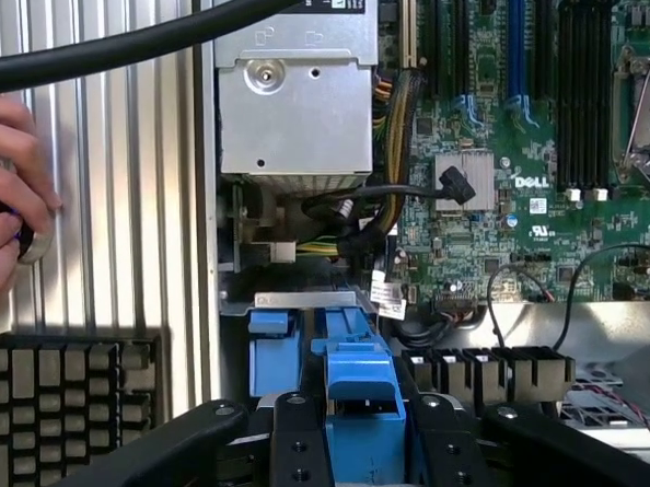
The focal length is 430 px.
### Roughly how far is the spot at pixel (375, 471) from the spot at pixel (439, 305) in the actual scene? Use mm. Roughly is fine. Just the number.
231

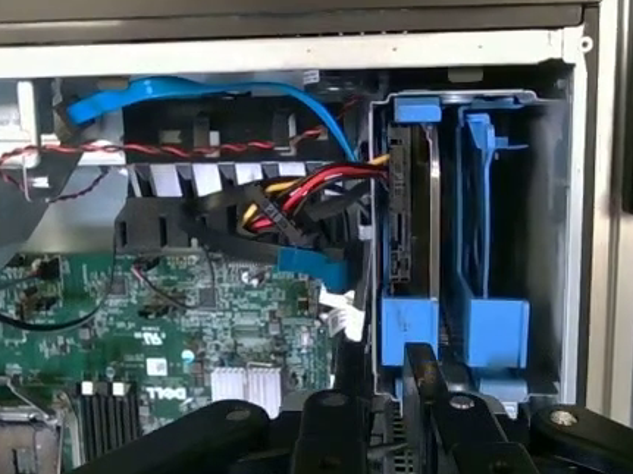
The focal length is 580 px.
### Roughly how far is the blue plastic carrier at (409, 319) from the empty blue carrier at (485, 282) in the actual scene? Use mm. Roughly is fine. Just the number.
42

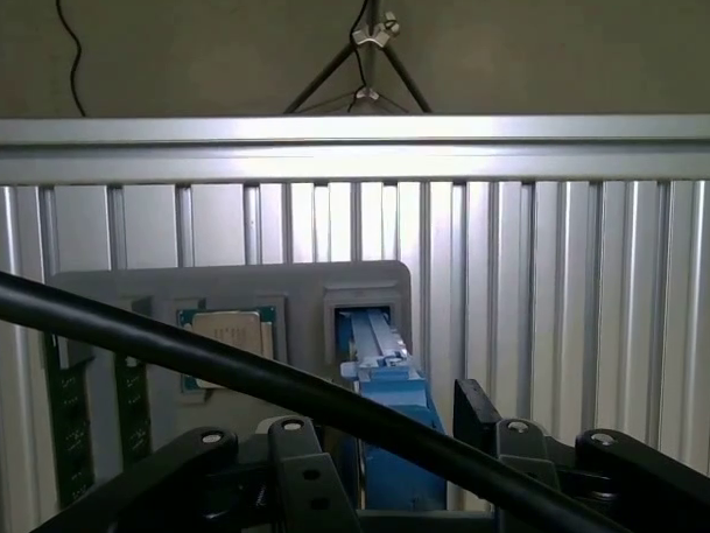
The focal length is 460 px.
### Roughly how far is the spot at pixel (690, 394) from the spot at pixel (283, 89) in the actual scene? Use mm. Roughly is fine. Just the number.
1020

